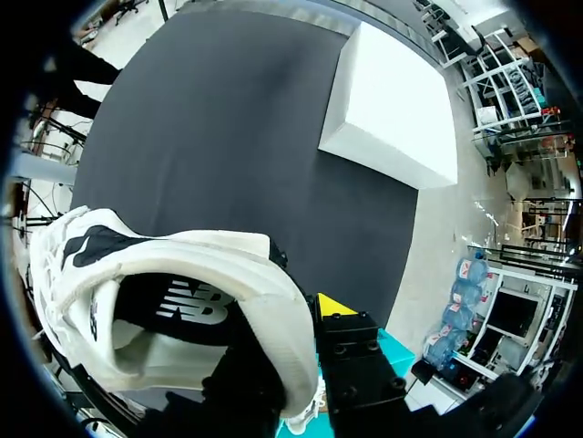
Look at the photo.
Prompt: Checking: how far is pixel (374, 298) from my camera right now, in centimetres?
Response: 44.7 centimetres

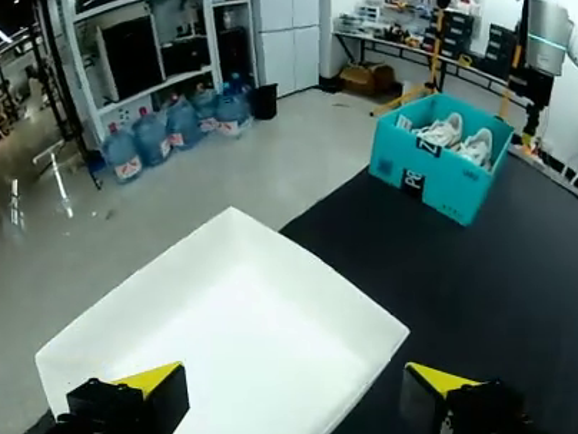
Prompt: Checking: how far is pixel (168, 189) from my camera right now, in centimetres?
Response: 202.1 centimetres

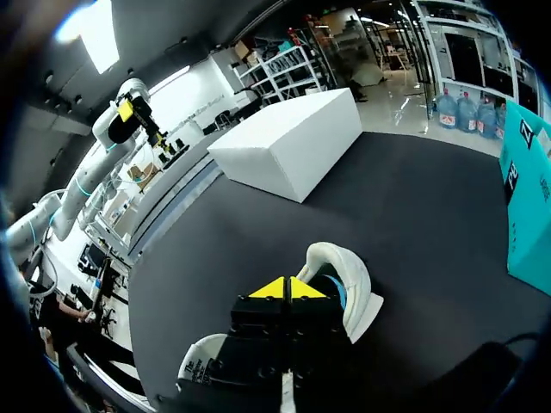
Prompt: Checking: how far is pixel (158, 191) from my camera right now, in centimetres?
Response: 130.8 centimetres

